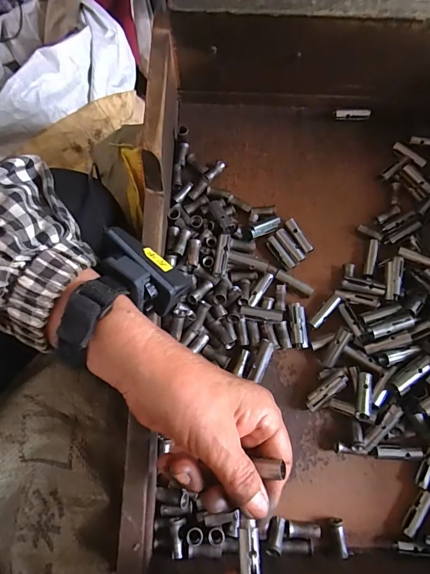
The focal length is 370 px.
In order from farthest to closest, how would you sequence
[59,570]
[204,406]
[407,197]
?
1. [407,197]
2. [59,570]
3. [204,406]

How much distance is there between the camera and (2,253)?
0.230m

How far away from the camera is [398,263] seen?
0.336 metres

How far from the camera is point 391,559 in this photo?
283 mm

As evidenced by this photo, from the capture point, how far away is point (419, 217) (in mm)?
363

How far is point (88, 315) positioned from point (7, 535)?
211 millimetres

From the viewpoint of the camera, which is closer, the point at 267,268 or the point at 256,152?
the point at 267,268

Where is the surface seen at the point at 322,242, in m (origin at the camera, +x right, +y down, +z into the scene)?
(0.106, -0.044, 0.367)

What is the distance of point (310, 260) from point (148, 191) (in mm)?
164

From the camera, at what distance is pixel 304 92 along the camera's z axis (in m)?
0.393

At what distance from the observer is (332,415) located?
321 mm

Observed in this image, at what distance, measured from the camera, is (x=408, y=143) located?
38.7 centimetres

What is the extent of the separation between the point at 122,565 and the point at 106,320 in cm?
15.8

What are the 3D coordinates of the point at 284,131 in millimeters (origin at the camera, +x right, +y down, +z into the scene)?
(75, -167, 402)

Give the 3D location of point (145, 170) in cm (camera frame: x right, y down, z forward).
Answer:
(-5.7, -9.6, 30.6)

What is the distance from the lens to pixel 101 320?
0.748ft

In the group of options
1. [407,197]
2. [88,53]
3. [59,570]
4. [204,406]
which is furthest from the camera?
[88,53]

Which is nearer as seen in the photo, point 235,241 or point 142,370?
point 142,370

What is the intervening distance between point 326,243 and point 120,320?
0.743 feet

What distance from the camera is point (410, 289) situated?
13.58 inches

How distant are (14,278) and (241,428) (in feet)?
0.553

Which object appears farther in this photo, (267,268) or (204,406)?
(267,268)

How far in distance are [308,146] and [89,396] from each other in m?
0.328
